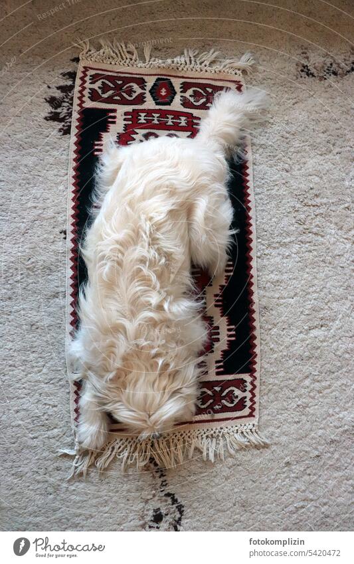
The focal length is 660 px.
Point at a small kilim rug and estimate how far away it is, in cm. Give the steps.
Location: (228, 296)
Edges: (131, 47), (208, 459)
Size in pixels = √((208 - 131)² + (459 - 47)²) = 419 px
True size ≈ 98.0 cm
Depth = focal length · true size / size in pixels = 660 · 98.0 / 419 = 154.4 cm
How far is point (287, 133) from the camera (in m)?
1.618
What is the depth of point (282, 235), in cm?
156.2
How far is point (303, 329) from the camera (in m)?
1.523
